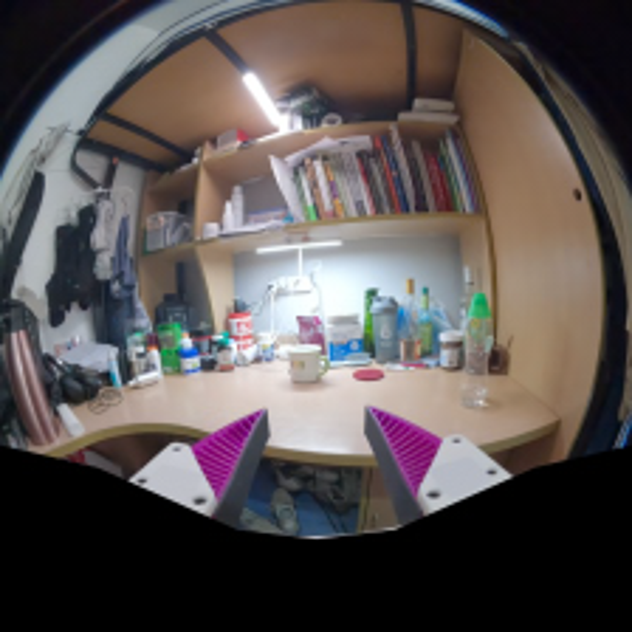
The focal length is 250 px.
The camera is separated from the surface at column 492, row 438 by 0.28 m.
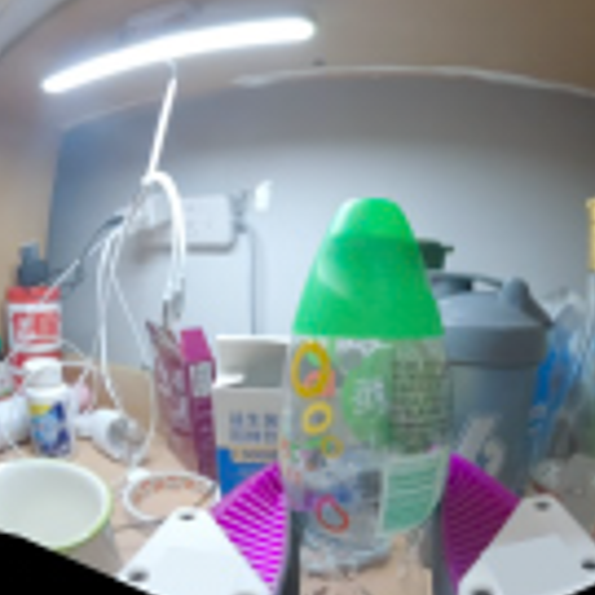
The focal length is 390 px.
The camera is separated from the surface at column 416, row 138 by 0.49 m.
